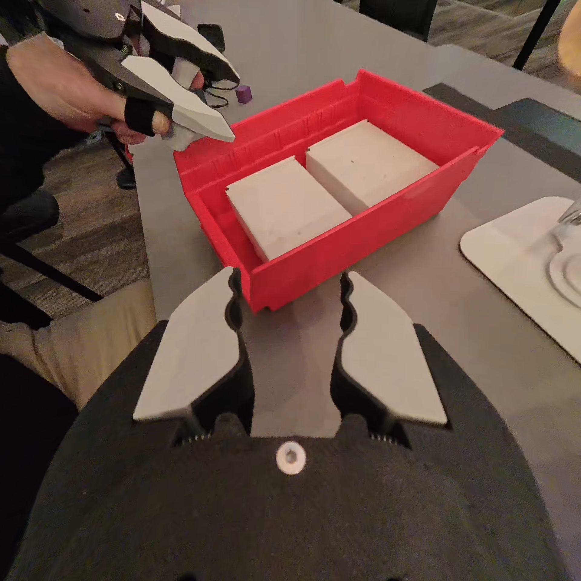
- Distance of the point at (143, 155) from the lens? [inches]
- Approx. 19.4 in.
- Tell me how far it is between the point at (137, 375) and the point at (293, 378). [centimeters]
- Approx. 19.4 cm.
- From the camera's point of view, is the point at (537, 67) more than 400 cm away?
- No.
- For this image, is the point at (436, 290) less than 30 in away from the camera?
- Yes.
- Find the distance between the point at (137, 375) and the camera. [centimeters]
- Approx. 6.9 cm.
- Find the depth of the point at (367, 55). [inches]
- Approx. 23.6 in.
